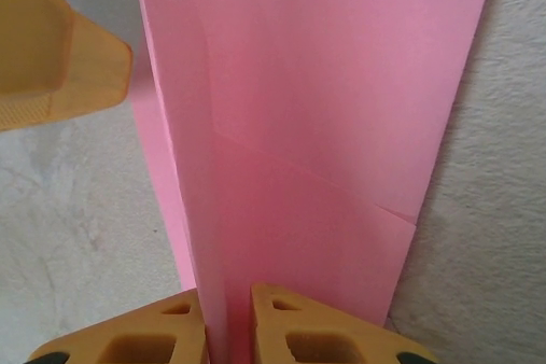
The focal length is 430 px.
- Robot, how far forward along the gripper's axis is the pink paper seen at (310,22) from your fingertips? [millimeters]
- 27 millimeters
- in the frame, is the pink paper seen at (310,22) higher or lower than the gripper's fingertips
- higher
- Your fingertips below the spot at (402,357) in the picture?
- no
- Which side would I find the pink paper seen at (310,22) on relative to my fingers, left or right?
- right
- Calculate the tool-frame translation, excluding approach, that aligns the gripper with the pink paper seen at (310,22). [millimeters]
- 17 millimeters right, 56 millimeters up
